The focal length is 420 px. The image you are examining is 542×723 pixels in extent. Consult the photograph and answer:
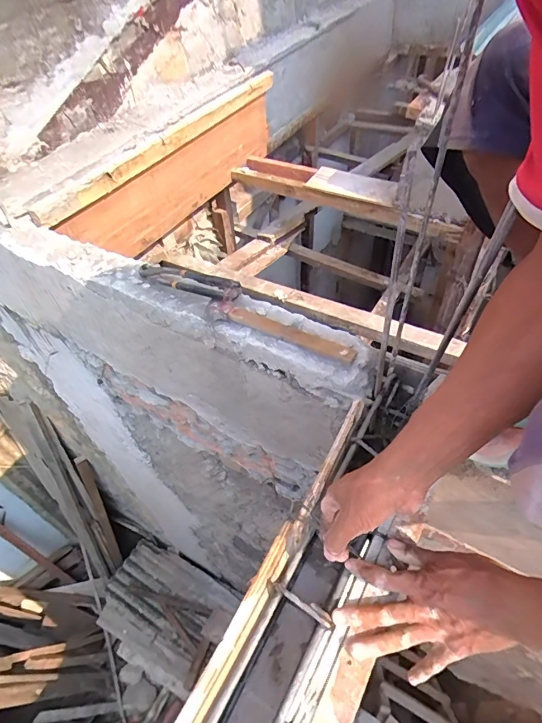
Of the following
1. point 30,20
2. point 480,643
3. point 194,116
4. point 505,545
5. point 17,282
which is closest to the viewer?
point 480,643

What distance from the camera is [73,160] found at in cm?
126.9

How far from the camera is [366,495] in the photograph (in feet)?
1.356

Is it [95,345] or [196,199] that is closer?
[95,345]

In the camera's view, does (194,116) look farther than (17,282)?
Yes

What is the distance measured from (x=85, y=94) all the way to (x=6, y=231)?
2.331 feet

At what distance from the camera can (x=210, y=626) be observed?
1.769m

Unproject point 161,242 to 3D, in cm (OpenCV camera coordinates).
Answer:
(-47.6, -51.5, 181.3)

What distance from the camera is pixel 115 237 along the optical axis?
1.346m

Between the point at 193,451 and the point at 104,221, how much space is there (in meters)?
0.751

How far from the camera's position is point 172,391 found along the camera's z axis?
0.971 metres

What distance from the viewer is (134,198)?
1374 millimetres

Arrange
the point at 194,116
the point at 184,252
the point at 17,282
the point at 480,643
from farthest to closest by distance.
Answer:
1. the point at 184,252
2. the point at 194,116
3. the point at 17,282
4. the point at 480,643

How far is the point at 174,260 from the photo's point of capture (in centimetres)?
189.9

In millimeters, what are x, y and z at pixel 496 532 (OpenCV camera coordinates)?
(373, 282, 692)

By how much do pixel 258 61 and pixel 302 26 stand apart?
71.1 cm

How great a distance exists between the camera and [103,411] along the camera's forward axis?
1476mm

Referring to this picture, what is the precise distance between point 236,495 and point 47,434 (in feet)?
4.978

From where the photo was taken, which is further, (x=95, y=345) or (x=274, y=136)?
(x=274, y=136)

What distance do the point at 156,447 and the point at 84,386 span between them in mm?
320

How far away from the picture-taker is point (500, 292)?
37.3 cm

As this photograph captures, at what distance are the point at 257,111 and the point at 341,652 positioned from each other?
78.26 inches

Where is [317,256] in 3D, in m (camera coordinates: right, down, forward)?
(0.235, -0.527, 2.103)
